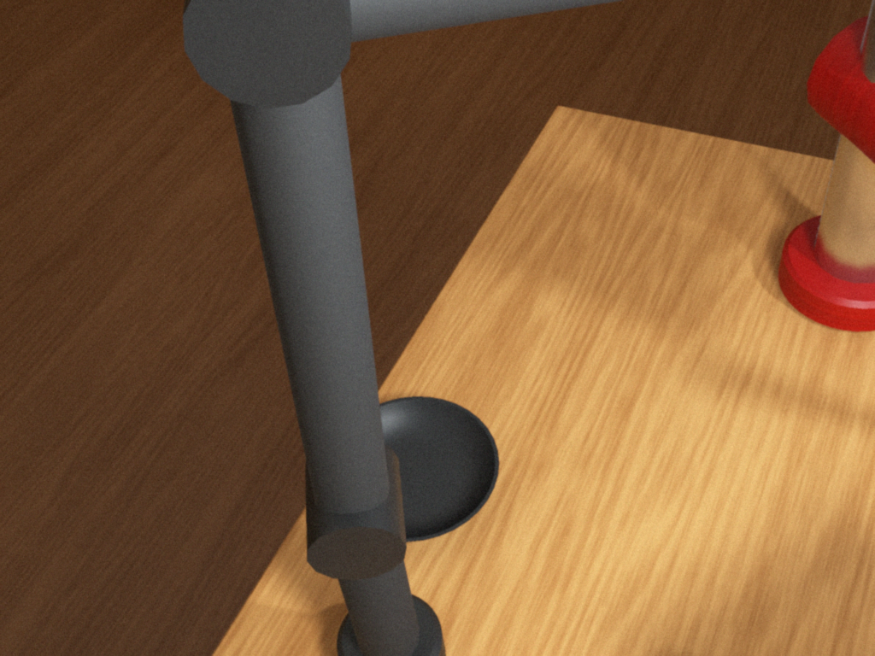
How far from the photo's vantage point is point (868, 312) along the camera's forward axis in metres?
0.839

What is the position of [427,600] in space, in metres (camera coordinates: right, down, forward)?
(-0.007, 0.188, 0.735)

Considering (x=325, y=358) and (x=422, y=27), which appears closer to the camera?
(x=422, y=27)

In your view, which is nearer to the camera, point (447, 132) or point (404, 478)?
point (404, 478)

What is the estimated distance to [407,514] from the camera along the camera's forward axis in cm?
77.9

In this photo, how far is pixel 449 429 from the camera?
820mm

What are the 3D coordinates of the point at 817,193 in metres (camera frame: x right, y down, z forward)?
(0.347, -0.123, 0.976)

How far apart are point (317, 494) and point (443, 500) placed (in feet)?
0.837

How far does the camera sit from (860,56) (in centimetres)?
74.0

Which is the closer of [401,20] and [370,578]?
[401,20]

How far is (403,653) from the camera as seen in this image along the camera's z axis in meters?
0.665

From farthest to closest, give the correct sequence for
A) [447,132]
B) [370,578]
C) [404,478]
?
[447,132] → [404,478] → [370,578]

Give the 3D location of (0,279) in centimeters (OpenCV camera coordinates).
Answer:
(-92.0, -10.2, 224.7)

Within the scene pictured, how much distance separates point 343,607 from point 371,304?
4.541 ft

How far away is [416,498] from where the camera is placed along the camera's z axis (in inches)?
31.00

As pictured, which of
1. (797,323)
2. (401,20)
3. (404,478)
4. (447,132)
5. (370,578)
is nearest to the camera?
(401,20)

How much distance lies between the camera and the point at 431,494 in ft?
2.586

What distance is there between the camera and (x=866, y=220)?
0.803 m

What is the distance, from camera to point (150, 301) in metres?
2.160

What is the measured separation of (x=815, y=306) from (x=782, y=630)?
279 millimetres

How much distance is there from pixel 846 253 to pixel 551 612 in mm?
366

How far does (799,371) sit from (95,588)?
4.191 ft

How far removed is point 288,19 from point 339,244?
10.7 cm
